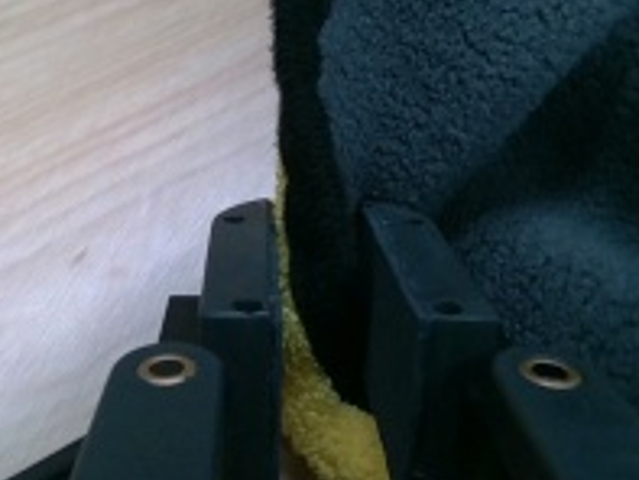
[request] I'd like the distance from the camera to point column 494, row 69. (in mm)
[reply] It's about 98 mm away.
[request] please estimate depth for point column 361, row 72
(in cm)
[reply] Around 9.4 cm.
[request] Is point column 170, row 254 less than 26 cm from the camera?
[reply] yes
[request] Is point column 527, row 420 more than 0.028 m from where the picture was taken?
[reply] yes
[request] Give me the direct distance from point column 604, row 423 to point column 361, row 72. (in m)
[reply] Best guess: 0.052 m.
